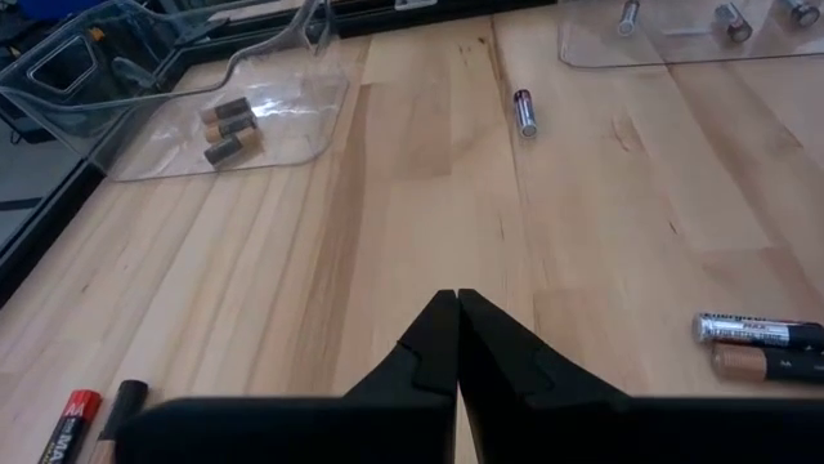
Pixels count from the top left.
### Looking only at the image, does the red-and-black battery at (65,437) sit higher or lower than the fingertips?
Lower

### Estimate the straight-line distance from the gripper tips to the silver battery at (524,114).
0.258 m

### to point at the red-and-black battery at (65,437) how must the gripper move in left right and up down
Left by 0.196 m / down by 0.120 m

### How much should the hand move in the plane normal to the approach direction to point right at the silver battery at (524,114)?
Right by 0.075 m / up by 0.034 m

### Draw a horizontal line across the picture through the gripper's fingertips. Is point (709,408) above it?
No

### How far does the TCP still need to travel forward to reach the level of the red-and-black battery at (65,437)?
0.072 m

